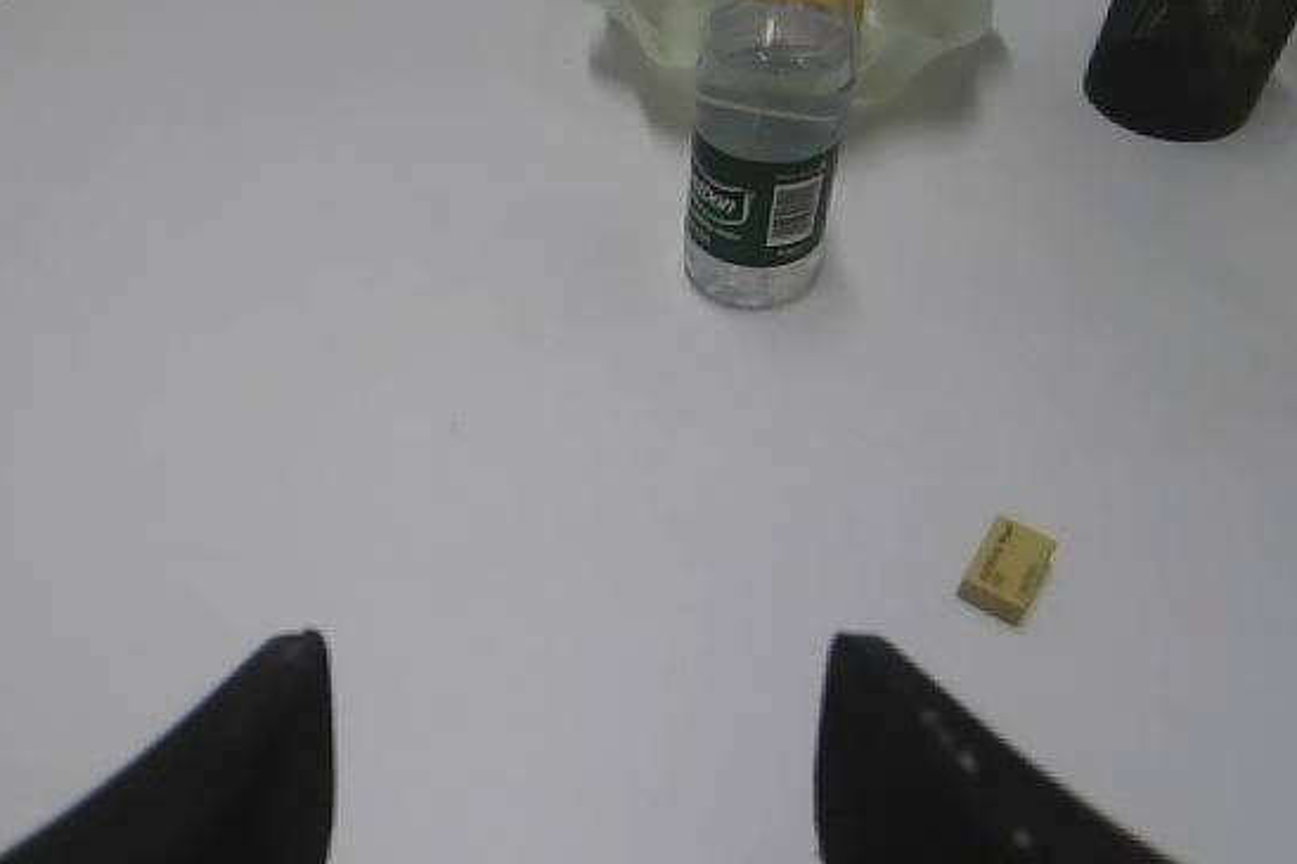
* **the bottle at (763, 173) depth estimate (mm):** 440
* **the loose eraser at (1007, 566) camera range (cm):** 39
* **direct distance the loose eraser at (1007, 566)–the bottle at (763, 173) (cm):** 17
